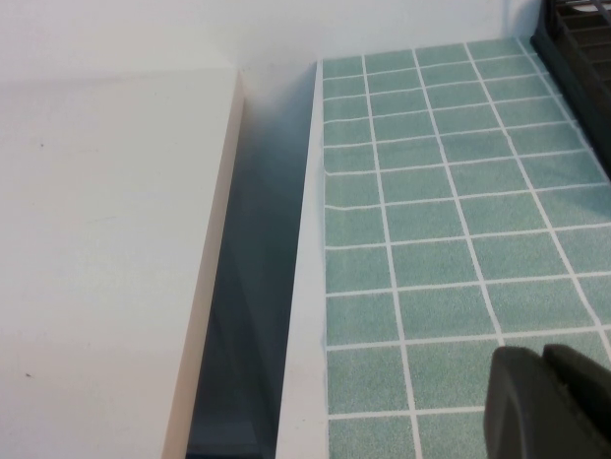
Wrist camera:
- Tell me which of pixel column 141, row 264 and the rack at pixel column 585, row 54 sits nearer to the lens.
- pixel column 141, row 264
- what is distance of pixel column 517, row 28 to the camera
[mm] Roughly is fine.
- roughly 574 millimetres
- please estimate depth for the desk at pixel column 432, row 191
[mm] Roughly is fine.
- roughly 422 millimetres
